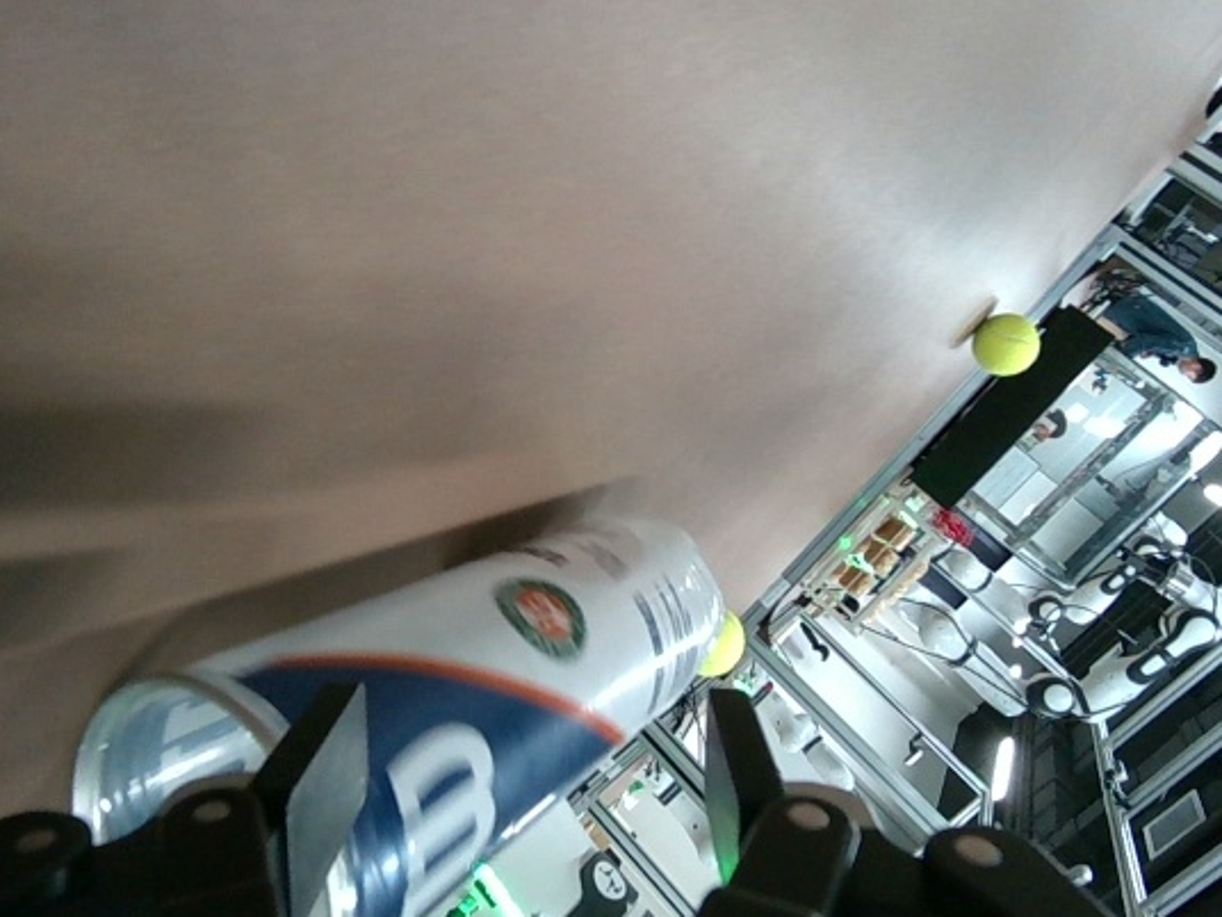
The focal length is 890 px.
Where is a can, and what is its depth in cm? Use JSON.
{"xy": [539, 633], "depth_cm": 22.4}
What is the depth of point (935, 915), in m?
0.10
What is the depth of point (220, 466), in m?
0.15
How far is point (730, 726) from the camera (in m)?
0.14
